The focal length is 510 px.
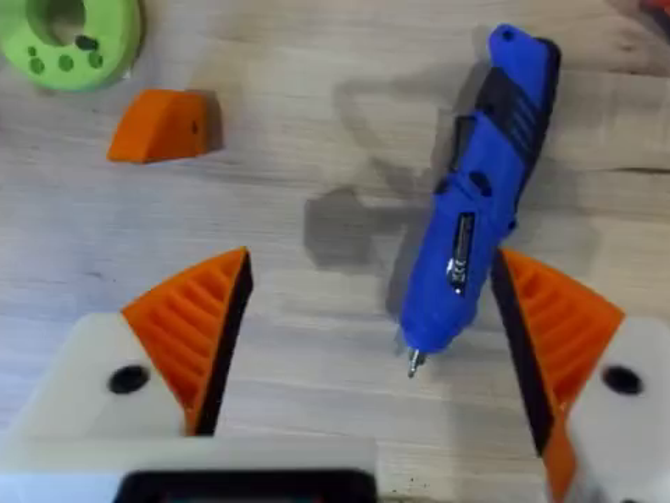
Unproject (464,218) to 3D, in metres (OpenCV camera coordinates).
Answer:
(0.077, -0.019, 0.298)

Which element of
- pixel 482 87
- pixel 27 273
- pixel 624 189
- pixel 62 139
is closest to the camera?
pixel 482 87

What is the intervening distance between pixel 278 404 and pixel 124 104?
0.237 m

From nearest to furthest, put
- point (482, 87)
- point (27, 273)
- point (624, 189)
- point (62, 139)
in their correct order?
point (482, 87) → point (624, 189) → point (62, 139) → point (27, 273)

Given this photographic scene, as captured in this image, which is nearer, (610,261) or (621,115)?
(621,115)

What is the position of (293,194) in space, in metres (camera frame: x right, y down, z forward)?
(-0.028, -0.038, 0.349)

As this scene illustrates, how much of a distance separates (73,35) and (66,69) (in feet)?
0.085

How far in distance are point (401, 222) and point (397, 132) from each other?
2.38 inches

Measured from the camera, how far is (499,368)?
0.363m

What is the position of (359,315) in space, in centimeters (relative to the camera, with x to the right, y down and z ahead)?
(1.8, 4.5, 36.5)

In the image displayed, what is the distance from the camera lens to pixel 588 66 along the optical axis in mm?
308

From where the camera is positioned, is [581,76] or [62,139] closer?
[581,76]

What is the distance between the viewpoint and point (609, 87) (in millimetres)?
310

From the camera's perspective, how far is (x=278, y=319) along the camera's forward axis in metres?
0.372

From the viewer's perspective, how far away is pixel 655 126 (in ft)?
1.023

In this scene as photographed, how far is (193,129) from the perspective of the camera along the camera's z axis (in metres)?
0.317

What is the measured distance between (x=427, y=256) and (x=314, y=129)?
112 millimetres

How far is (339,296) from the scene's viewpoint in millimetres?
363

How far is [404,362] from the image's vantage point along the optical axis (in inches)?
14.56

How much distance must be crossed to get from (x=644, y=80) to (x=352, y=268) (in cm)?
22.3

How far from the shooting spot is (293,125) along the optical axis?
0.337 m

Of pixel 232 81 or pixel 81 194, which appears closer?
pixel 232 81

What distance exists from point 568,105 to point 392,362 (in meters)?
0.211
